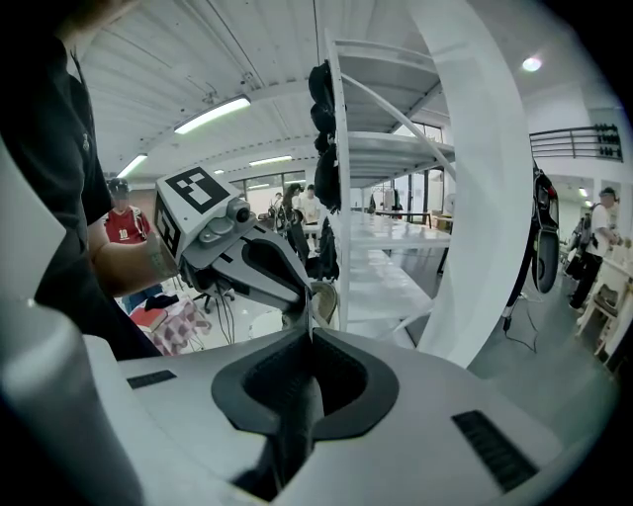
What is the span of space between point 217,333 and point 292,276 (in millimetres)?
1732

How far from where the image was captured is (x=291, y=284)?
0.164m

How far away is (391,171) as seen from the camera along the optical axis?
105.6 centimetres

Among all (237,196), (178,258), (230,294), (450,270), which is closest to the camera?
(178,258)

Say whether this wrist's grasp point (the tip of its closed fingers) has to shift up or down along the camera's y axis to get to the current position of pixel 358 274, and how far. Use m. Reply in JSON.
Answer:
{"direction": "down", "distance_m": 0.112}

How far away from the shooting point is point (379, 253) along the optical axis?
61.61 inches

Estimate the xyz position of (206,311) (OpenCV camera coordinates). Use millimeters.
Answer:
(-1378, 733, 1590)

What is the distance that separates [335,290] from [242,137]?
138.21 inches

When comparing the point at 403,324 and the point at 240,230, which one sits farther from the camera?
the point at 403,324

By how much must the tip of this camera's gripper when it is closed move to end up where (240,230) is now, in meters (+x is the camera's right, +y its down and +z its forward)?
(-0.085, -0.082, 0.067)

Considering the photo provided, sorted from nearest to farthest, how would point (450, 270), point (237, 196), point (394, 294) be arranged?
point (237, 196) < point (450, 270) < point (394, 294)

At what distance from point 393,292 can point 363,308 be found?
0.279 metres

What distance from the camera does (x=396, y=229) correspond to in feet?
2.599

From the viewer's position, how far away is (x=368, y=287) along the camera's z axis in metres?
1.003

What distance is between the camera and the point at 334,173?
50.6cm

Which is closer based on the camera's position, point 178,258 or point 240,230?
point 178,258

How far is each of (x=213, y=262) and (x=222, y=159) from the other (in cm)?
442.0

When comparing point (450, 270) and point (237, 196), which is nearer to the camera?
point (237, 196)

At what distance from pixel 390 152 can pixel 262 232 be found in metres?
0.782

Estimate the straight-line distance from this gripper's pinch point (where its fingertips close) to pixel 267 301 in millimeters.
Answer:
68

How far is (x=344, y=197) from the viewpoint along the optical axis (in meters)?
0.506

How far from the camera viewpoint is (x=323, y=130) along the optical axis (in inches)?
26.78

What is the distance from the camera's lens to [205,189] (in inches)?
5.47

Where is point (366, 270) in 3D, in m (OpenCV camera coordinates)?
(0.437, 0.139, 1.235)

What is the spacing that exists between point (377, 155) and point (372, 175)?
587 mm

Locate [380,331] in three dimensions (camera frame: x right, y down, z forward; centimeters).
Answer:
(53.5, 63.8, 109.8)

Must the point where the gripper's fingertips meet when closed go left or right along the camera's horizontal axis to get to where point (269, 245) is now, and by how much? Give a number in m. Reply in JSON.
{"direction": "left", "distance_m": 0.052}
